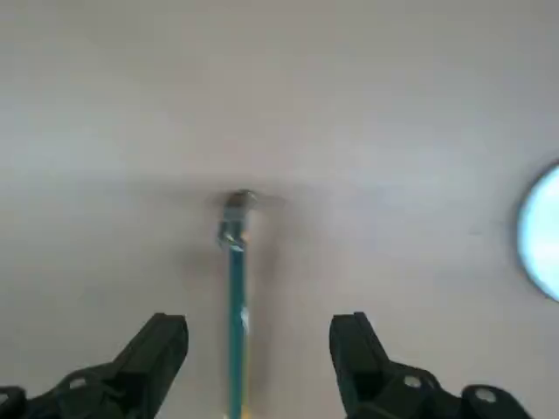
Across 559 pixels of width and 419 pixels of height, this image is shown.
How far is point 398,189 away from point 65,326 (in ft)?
1.446

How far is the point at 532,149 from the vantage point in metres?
0.384

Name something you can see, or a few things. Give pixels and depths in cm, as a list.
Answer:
- hammer (237, 323): 39.8 cm

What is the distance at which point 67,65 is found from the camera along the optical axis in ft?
1.289

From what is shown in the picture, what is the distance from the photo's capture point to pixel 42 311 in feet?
1.368

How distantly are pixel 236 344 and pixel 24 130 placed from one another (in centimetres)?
36.0

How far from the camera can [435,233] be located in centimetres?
39.5

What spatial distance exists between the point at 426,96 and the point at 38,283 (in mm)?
516

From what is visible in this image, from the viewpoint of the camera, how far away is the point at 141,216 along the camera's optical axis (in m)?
0.403

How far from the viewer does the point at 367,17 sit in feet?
1.240

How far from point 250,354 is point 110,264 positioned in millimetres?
203

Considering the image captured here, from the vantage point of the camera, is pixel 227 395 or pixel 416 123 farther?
pixel 227 395

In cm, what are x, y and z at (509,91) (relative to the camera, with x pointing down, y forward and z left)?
(-13.8, 38.0, -25.8)

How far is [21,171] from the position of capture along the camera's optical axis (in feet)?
1.327

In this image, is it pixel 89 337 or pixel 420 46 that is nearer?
pixel 420 46

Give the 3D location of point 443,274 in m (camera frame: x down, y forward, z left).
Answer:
(0.073, 0.398, -0.191)

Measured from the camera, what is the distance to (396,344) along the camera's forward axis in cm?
40.6
